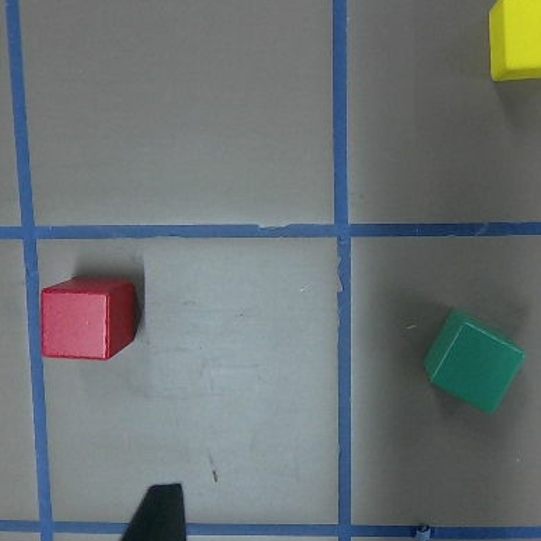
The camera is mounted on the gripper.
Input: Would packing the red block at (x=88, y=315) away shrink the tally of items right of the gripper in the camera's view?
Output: no
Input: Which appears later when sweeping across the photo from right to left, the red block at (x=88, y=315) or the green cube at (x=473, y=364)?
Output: the red block
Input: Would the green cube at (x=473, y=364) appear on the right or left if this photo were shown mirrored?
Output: left
